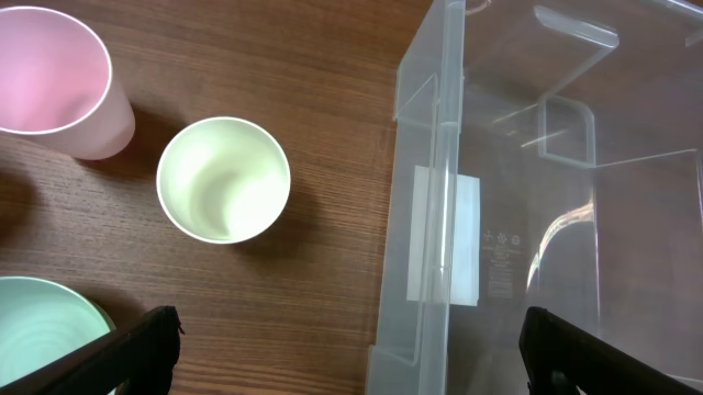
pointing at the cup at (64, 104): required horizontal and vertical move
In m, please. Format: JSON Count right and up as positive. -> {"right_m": -0.218, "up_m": 0.018}
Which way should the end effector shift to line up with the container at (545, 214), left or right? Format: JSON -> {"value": "right"}
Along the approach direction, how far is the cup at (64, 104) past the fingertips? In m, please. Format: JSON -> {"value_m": 0.201}
